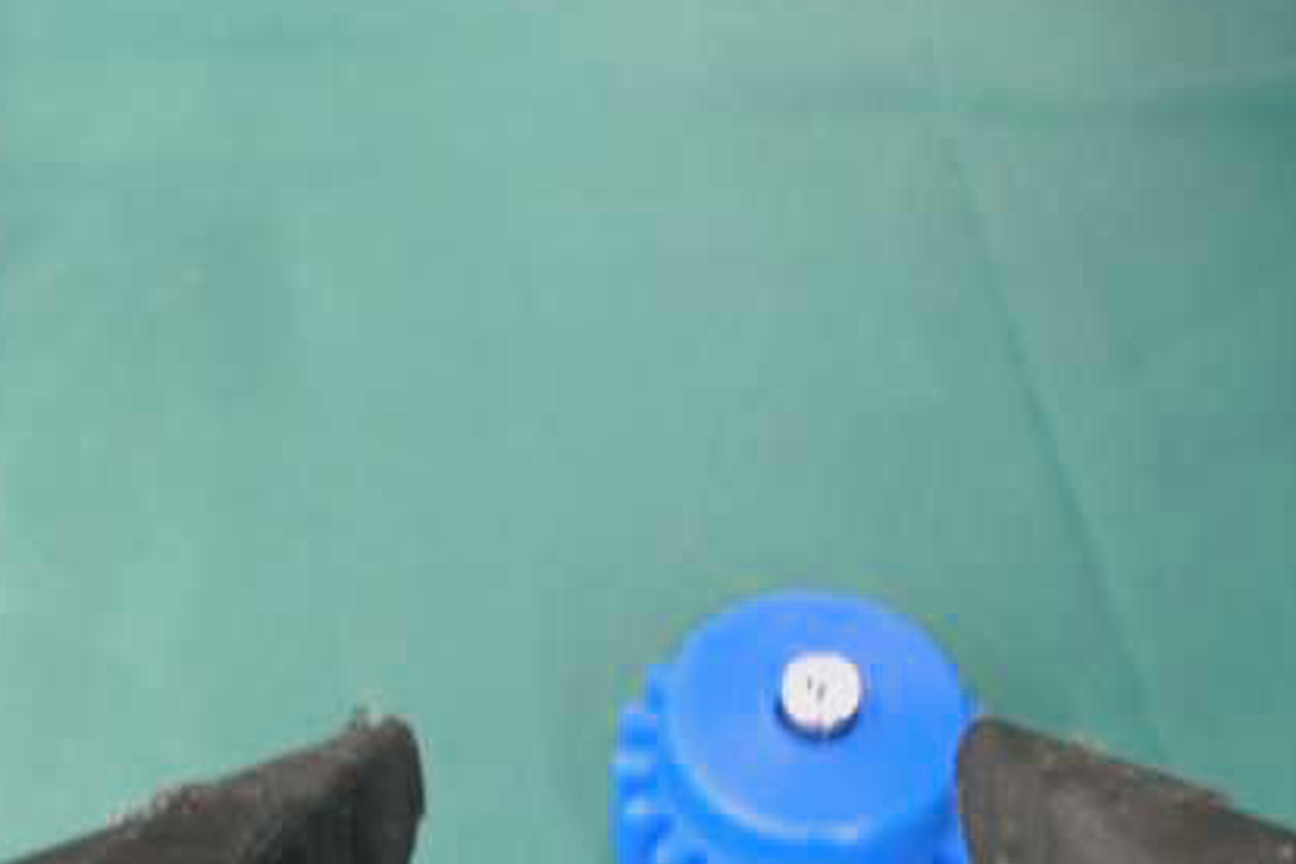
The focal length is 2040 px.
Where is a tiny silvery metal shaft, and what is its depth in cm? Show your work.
Location: (824, 693)
Edge pixels: (781, 694), (862, 694)
Span in pixels = 862 − 781 = 81 px
Real span ≈ 1.3 cm
Depth = focal length × real span / span in pixels = 2040 × 1.3 / 81 = 32.7 cm
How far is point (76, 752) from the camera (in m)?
0.367
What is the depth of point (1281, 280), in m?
0.451
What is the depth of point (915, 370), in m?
0.431
